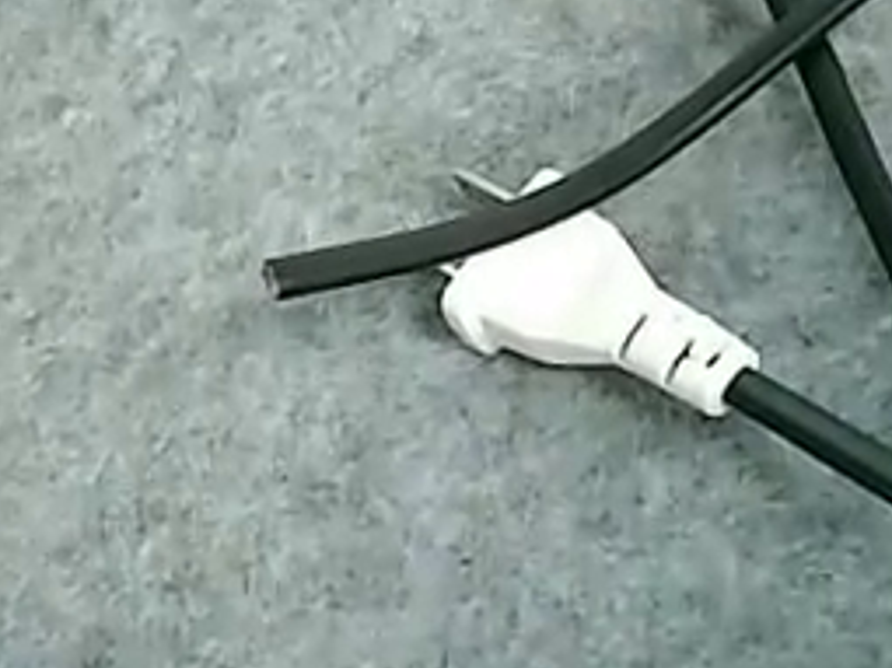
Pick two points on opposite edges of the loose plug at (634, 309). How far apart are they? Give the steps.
True size: about 3.7 cm
Endpoints: (463, 262), (742, 339)
Size in pixels = sqrt((742 - 463)^2 + (339 - 262)^2) = 289 px
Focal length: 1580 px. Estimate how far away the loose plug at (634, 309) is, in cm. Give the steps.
Distance = focal length * true size / size in pixels = 1580 * 3.7 / 289 = 20.2 cm
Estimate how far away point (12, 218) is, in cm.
23.5
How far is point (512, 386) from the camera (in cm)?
20.5
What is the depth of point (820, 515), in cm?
18.8
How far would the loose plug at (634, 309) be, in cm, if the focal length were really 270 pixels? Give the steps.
Distance = focal length * true size / size in pixels = 270 * 3.7 / 289 = 3.5 cm
